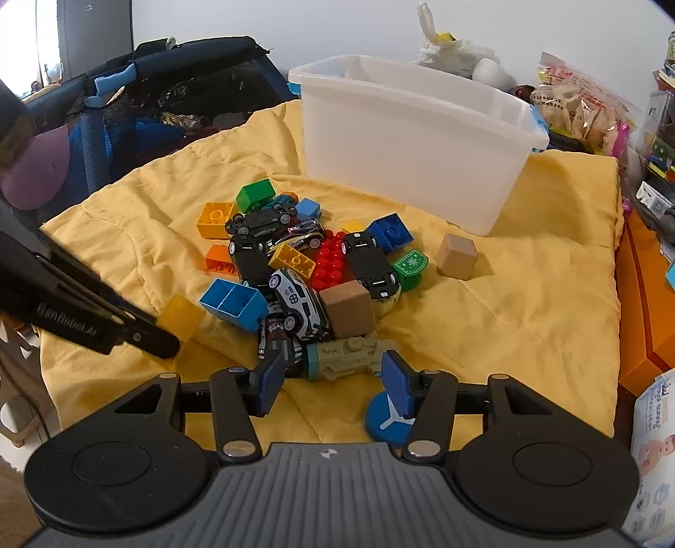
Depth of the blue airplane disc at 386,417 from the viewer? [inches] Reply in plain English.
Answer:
About 6.6 inches from the camera.
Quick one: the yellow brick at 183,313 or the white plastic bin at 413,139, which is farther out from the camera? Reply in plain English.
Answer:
It would be the white plastic bin.
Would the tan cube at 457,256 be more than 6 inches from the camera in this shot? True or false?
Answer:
true
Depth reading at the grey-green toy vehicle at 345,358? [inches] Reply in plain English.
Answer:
Estimated at 7.4 inches.
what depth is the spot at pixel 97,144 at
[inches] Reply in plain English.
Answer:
That's 14.2 inches.
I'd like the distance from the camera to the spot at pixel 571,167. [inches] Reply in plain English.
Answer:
Somewhere near 14.0 inches.
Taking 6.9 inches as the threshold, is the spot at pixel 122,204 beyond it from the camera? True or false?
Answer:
true
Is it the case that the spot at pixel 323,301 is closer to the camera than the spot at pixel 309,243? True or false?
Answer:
true
